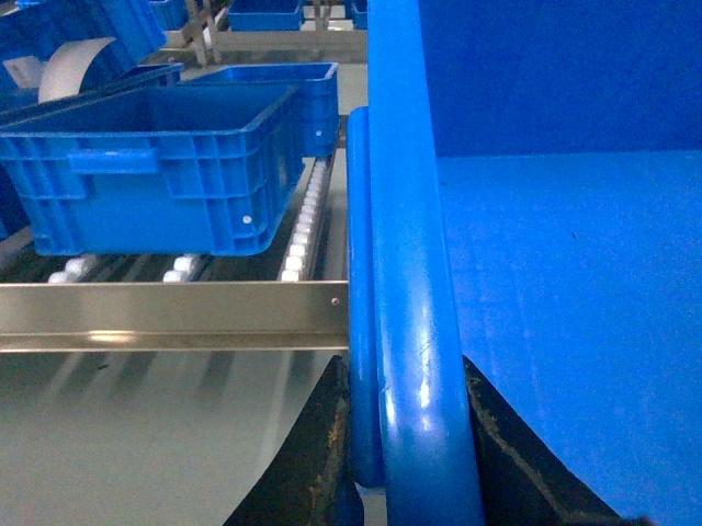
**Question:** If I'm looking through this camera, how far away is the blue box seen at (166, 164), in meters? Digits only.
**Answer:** 0.511

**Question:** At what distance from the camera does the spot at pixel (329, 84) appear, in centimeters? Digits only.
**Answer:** 91.4

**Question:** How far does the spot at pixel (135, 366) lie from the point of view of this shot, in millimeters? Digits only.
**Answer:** 891

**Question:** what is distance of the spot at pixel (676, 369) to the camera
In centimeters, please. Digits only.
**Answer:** 23.4

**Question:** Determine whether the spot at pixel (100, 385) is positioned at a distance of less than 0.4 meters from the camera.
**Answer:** No.

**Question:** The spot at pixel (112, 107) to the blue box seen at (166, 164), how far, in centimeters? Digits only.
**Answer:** 38.6

